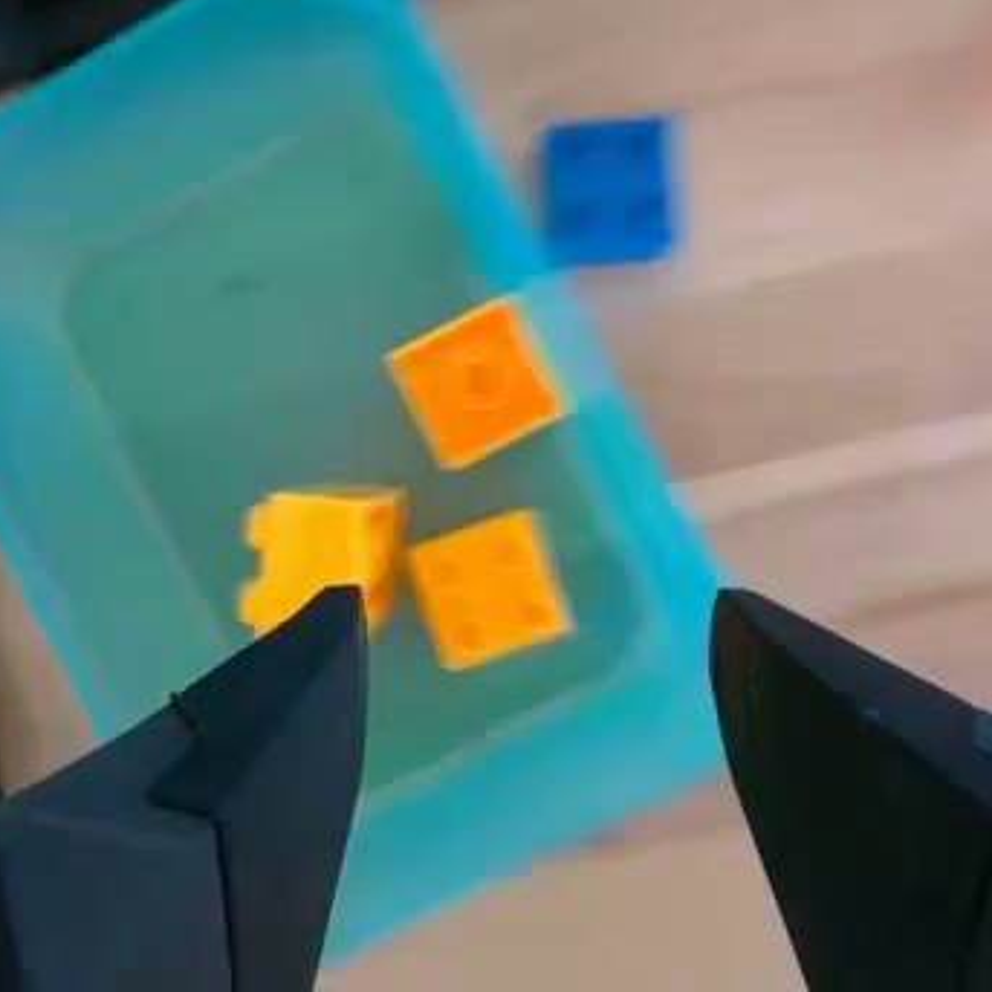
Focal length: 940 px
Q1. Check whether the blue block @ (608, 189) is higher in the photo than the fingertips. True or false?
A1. True.

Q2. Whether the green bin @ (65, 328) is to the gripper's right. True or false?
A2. False.

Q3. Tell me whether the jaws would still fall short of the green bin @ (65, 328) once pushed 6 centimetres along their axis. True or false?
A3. True.

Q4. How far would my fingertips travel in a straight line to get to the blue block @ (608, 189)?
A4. 147 millimetres away.

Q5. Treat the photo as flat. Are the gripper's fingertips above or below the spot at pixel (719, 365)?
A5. In the photo, the gripper's fingertips are below the spot at pixel (719, 365).

